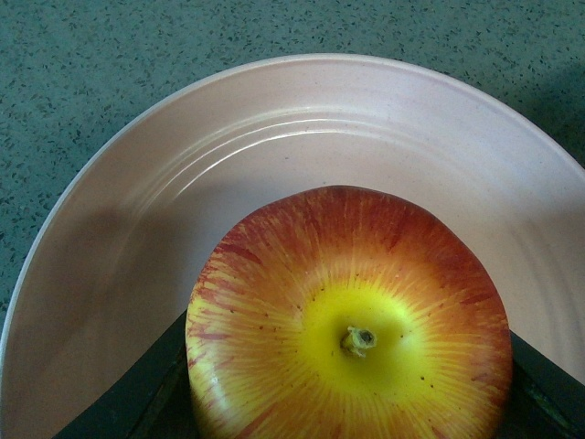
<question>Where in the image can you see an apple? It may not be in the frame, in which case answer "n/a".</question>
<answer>(347, 339)</answer>
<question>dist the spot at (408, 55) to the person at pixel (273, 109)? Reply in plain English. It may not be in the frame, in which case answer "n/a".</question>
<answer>n/a</answer>
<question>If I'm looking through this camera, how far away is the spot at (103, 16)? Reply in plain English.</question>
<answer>The depth is 7.4 in.</answer>
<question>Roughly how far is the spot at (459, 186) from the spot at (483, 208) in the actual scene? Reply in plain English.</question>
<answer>Approximately 0.5 in.</answer>
